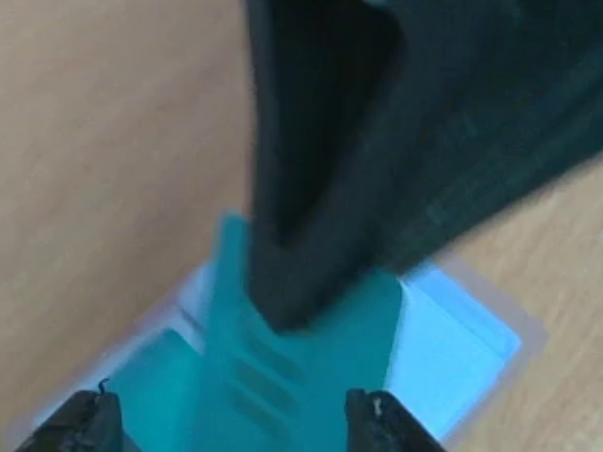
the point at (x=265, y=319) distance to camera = 5.1 inches
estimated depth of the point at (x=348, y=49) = 5.1 inches
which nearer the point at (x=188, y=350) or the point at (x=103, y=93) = The point at (x=188, y=350)
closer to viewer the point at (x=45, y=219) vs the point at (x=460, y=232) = The point at (x=460, y=232)
